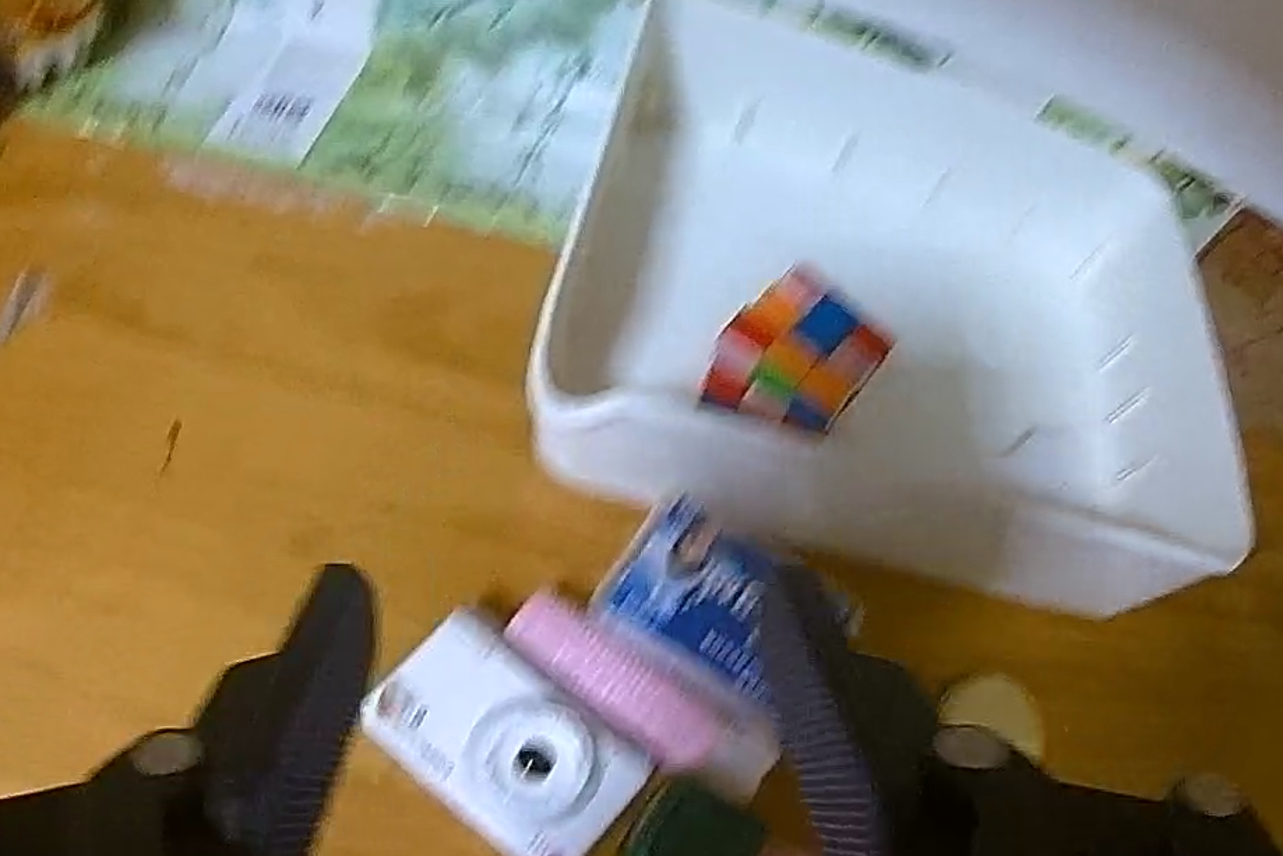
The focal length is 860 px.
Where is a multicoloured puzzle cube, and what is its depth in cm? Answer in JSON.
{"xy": [792, 353], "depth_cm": 32.2}
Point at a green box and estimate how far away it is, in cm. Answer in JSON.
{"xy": [691, 842], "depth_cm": 23.3}
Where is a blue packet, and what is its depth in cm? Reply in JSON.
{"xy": [698, 591], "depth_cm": 28.8}
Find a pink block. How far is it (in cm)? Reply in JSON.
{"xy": [614, 675], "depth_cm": 27.7}
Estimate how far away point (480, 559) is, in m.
0.319
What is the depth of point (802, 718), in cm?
9.1
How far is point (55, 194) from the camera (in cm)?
38.4
